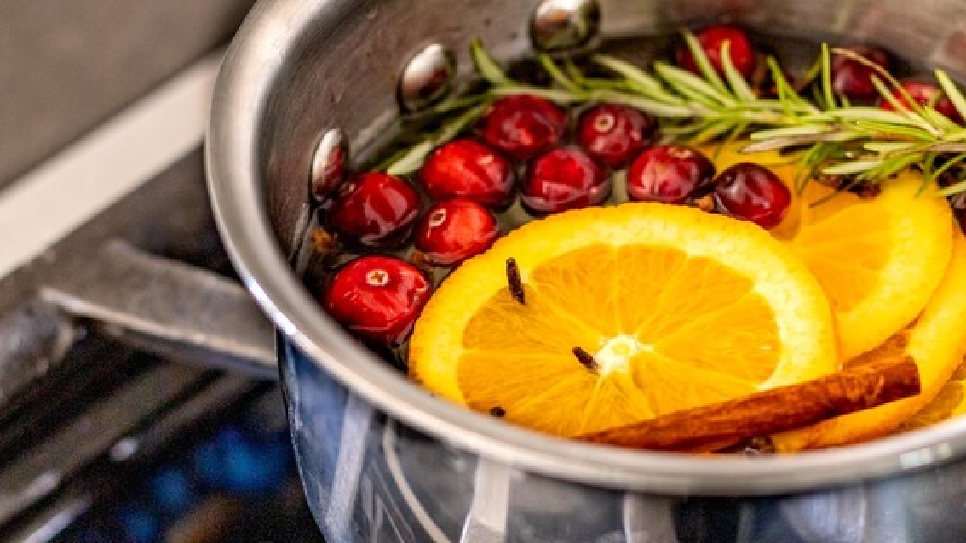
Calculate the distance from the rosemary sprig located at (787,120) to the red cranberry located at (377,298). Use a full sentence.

The distance separating the rosemary sprig located at (787,120) and the red cranberry located at (377,298) is roughly 8.9cm.

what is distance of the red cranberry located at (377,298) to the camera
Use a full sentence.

The z-distance from the camera to the red cranberry located at (377,298) is 37.9cm.

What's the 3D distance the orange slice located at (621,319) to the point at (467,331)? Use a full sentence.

The estimated distance from the point at (467,331) to the orange slice located at (621,319) is 2.7cm.

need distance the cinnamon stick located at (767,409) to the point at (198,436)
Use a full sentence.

A string stretched from the cinnamon stick located at (767,409) to the point at (198,436) would measure 12.6cm.

